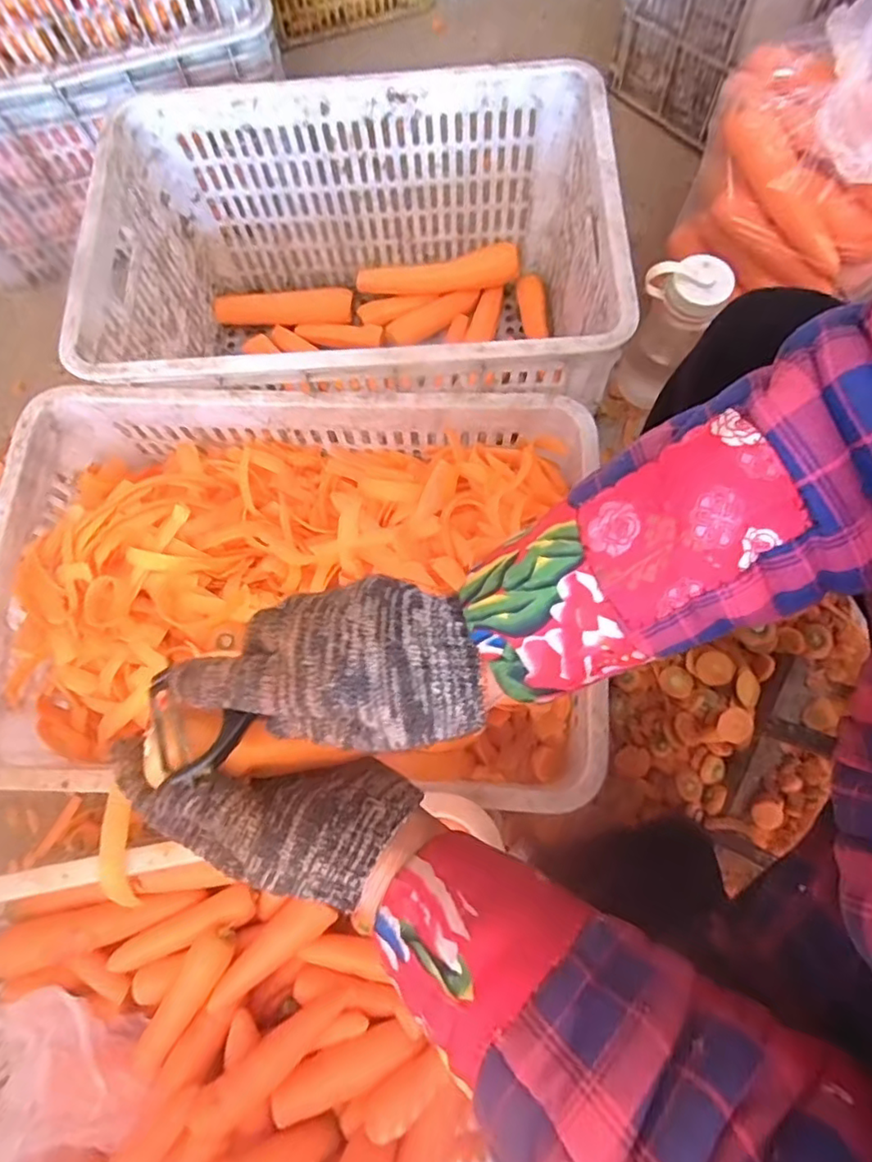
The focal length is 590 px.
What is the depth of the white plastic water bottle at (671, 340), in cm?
73.5
